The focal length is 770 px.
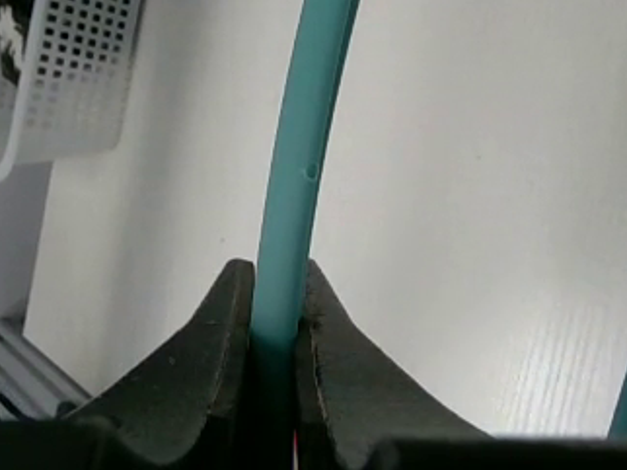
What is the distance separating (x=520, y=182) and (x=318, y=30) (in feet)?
0.911

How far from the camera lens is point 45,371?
2.425 feet

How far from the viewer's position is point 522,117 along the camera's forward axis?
1.192 ft

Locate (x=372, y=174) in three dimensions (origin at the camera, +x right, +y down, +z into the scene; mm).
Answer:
(33, -35, 433)

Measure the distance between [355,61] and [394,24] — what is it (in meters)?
0.034

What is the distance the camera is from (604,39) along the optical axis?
33.4 cm

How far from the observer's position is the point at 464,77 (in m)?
0.390

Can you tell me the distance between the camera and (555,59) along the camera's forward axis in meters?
0.351

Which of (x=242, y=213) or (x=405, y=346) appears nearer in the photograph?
(x=405, y=346)

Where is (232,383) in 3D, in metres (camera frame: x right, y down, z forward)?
(-0.009, 0.017, 0.089)

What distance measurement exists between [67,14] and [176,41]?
8.8 centimetres

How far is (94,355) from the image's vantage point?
67.1 centimetres

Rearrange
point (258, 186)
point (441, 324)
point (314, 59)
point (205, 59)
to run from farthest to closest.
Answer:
point (205, 59) → point (258, 186) → point (441, 324) → point (314, 59)

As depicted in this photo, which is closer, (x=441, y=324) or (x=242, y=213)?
(x=441, y=324)

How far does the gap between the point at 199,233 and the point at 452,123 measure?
9.27 inches

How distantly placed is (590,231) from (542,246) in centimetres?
2.5

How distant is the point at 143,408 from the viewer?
80 millimetres

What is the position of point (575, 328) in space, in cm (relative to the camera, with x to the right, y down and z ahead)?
(11.4, 4.0, 33.8)

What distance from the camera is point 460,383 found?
0.381 m

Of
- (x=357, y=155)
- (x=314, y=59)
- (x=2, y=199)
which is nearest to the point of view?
(x=314, y=59)

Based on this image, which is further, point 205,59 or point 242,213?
point 205,59

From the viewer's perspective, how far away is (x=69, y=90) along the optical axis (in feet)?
1.994

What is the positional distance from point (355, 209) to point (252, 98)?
13.3cm
